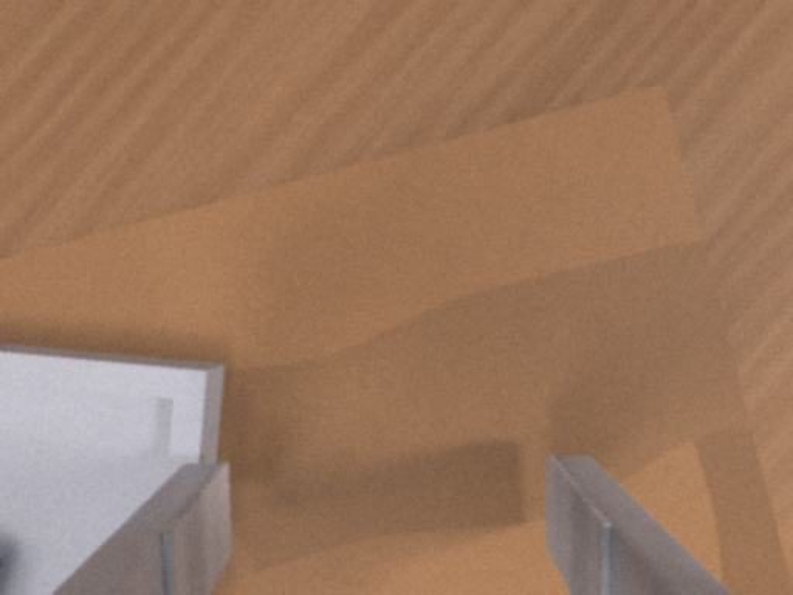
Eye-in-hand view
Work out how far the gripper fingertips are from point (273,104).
Approximately 11.1cm
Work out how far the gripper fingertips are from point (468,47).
Approximately 12.3cm
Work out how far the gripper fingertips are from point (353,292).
Approximately 5.6cm
